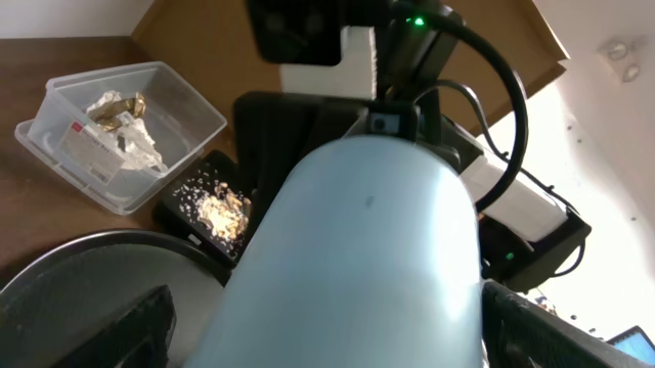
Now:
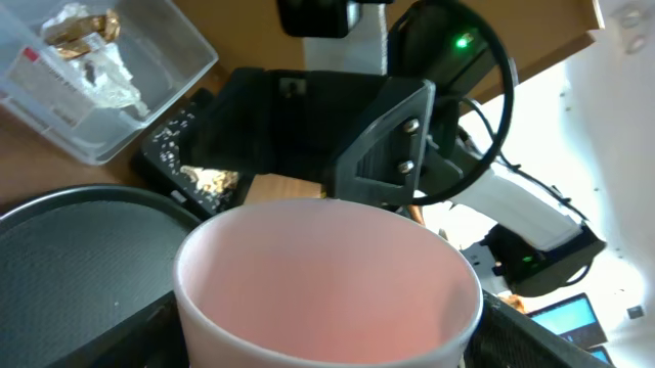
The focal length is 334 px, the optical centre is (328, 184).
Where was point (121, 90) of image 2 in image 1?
[146, 155]
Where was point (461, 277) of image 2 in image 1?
moved
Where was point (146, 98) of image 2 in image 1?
[167, 161]
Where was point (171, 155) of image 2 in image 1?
[188, 207]
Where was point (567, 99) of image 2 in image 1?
[575, 131]
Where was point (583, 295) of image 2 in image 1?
[637, 328]
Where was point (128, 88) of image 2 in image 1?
[152, 153]
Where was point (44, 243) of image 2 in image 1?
[79, 278]
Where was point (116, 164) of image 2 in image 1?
[140, 214]
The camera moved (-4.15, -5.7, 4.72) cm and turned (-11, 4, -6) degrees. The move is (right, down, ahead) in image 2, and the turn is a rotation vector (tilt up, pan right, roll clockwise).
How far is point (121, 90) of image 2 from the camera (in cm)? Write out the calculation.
In image 1: (146, 155)
Lens distortion: small
Corrected for the turn = (146, 155) rotated by (11, -4, 6) degrees = (114, 64)
Disparity in y = 64 - 90 = -26 px
Pixels from centre = 64 - 184 = -120 px
Depth = (focal length * move down - pixels from centre * move ahead) / disparity = (334 * (-5.7) - (-120) * 4.72) / (-26) = (-1903.8 - (-566.4)) / (-26) = -1337.4 / (-26) = 51.4 cm
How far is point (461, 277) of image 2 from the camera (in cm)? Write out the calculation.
In image 1: it moved, so can't triangulate
Depth by eye ≈ 9.1 cm
